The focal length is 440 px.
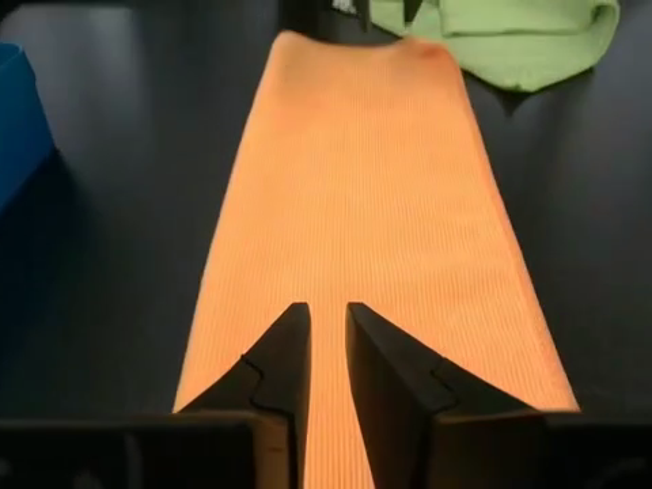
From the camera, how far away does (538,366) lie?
0.632 ft

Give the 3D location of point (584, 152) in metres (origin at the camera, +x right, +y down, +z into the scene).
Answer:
(0.166, -0.059, 0.297)

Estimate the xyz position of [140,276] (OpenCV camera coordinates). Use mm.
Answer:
(-98, 17, 225)

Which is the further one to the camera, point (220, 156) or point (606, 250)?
point (220, 156)

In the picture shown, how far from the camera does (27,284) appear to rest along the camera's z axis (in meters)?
0.22

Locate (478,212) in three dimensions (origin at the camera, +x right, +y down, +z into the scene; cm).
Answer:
(8.6, -1.8, 25.8)

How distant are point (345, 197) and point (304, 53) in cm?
19.4

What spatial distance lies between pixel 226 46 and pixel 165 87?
8.7cm

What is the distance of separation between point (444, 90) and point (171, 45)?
10.51 inches

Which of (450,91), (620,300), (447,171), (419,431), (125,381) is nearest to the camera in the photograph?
(419,431)

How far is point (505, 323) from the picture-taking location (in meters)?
0.21

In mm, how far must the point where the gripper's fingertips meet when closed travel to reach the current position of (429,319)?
109

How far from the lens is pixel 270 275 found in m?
0.23

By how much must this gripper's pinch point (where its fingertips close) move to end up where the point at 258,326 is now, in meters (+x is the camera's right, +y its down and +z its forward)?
(-0.032, 0.018, 0.094)

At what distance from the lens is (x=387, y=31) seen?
42.7cm

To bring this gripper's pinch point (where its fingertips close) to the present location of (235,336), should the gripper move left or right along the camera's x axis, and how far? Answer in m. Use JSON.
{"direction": "left", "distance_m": 0.043}

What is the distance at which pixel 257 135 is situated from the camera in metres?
0.31

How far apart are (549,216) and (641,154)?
9.5cm

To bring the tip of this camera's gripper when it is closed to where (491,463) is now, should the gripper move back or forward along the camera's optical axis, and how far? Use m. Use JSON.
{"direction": "back", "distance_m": 0.064}

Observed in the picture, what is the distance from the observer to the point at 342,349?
0.20m

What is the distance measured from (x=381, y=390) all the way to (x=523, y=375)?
0.442 ft

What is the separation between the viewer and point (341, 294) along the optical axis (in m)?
0.22

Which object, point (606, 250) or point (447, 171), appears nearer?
point (606, 250)

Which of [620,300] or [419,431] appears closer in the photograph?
[419,431]

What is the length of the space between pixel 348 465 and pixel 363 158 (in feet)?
0.62

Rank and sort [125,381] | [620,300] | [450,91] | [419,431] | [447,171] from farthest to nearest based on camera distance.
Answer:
[450,91], [447,171], [620,300], [125,381], [419,431]

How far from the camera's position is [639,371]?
192mm
